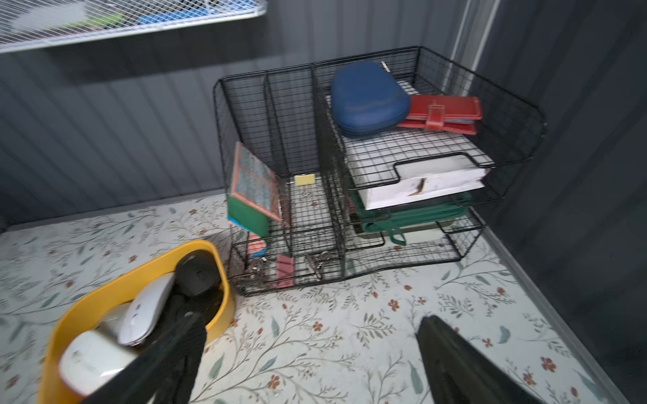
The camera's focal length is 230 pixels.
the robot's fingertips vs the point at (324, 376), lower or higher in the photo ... higher
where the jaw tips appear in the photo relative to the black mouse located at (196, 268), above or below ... below
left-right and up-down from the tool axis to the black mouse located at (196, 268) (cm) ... left: 21.1, down: 19.8
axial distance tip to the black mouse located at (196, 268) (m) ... 0.245
